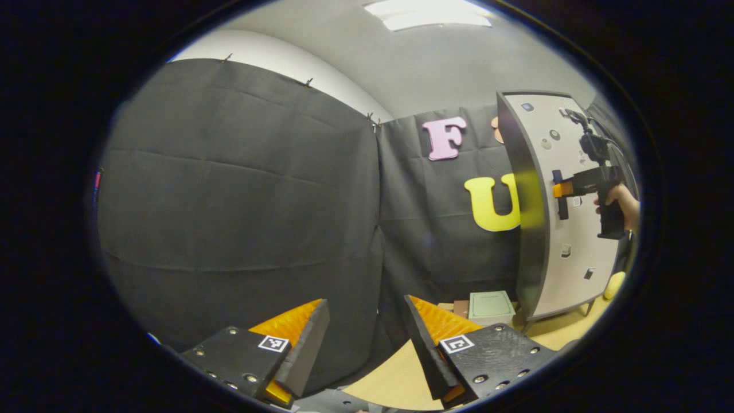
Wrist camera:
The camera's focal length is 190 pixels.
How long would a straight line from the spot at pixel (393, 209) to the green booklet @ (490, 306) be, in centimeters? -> ~82.4 cm
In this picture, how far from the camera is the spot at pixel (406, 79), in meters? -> ~2.044 m
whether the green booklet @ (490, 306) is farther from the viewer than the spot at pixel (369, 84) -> no
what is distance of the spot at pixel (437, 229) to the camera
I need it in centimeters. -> ~95.6 cm
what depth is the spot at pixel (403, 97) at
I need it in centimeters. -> ~249.8 cm
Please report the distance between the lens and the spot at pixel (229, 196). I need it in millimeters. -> ~535 mm
